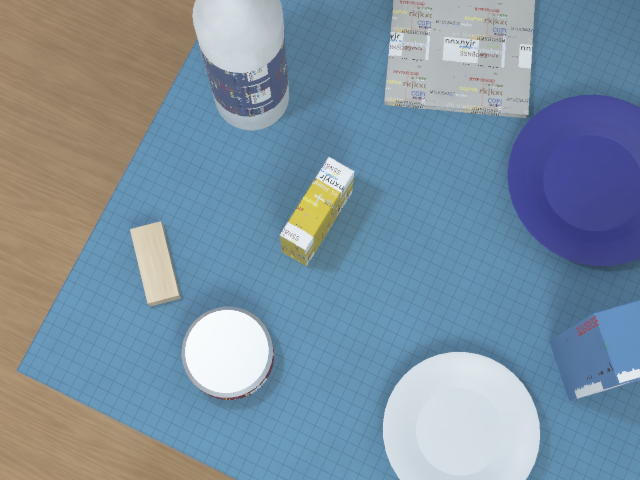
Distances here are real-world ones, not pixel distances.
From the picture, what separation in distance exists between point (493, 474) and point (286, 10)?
50.9cm

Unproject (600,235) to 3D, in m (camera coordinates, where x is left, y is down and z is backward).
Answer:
(-0.274, -0.004, -1.016)

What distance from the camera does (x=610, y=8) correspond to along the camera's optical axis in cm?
107.8

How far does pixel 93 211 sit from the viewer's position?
174.3 cm

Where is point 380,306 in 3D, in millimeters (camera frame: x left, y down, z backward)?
(-59, 64, -1006)

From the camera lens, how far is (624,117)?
1.036m

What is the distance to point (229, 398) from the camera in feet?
3.164

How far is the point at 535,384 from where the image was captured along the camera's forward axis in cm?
98.9

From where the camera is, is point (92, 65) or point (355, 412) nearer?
point (355, 412)

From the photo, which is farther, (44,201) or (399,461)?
(44,201)

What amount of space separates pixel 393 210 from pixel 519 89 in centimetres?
17.8

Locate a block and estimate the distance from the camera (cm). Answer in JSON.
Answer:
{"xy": [155, 264], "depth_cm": 99.9}

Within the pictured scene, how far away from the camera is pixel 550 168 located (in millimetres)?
1034

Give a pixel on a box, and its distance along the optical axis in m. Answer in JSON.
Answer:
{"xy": [317, 211], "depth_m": 0.952}

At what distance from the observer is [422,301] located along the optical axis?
3.305ft

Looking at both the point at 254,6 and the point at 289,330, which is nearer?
the point at 254,6

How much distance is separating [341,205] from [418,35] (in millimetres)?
199

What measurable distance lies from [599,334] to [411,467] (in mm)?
230

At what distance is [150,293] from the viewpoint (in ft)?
3.258
